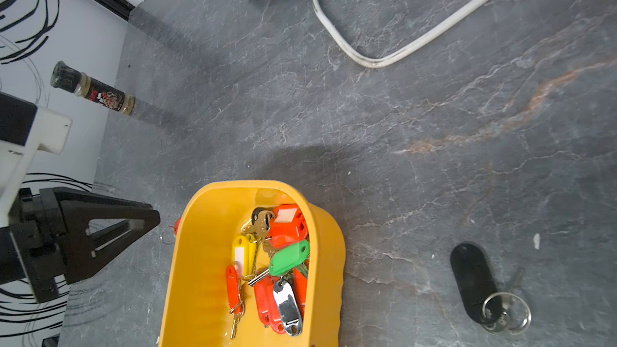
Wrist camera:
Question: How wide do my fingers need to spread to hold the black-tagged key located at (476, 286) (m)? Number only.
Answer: 0.022

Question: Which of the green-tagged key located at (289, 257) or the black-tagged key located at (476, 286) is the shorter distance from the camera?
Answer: black-tagged key

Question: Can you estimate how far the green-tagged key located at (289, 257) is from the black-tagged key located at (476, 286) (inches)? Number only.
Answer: 5.8

